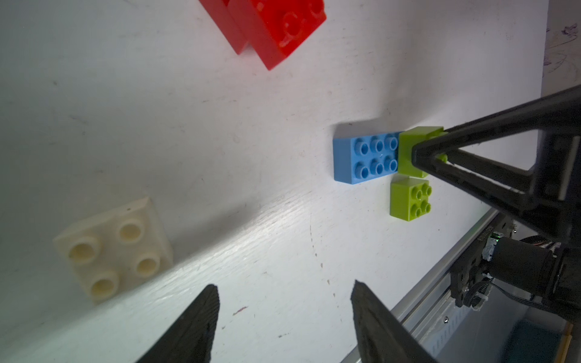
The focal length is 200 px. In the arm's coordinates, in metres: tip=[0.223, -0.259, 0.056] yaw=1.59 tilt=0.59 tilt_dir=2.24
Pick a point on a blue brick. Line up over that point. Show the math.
Blue brick: at (366, 155)
Spot straight below the gripper: (254, 251)
Error right in the picture: about 0.080 m
Error up in the picture: about 0.059 m
Picture right, in the arm's axes = (cos(yaw), sin(yaw)) = (cos(1.59), sin(1.59)) = (-0.019, 1.000)
Picture up, in the arm's axes = (-sin(yaw), cos(yaw)) = (-1.000, -0.019)
Move = error right * picture right + error up * picture up = 0.080 * (-0.019, 1.000) + 0.059 * (-1.000, -0.019) = (-0.061, 0.079) m
Target = tip + move = (0.223, -0.259) + (-0.061, 0.079) = (0.162, -0.180) m
Distance to move = sqrt((-0.061)^2 + 0.079^2) = 0.100 m
Already lined up (within 0.02 m)? 0.100 >= 0.02, so no
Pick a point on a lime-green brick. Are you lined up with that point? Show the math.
Lime-green brick: at (410, 193)
Spot straight below the gripper: (254, 251)
Error right in the picture: about 0.145 m
Error up in the picture: about 0.026 m
Picture right, in the arm's axes = (cos(yaw), sin(yaw)) = (cos(1.59), sin(1.59)) = (-0.019, 1.000)
Picture up, in the arm's axes = (-sin(yaw), cos(yaw)) = (-1.000, -0.019)
Move = error right * picture right + error up * picture up = 0.145 * (-0.019, 1.000) + 0.026 * (-1.000, -0.019) = (-0.029, 0.145) m
Target = tip + move = (0.223, -0.259) + (-0.029, 0.145) = (0.194, -0.114) m
Distance to move = sqrt((-0.029)^2 + 0.145^2) = 0.148 m
Lined up (within 0.02 m)? 0.148 >= 0.02, so no
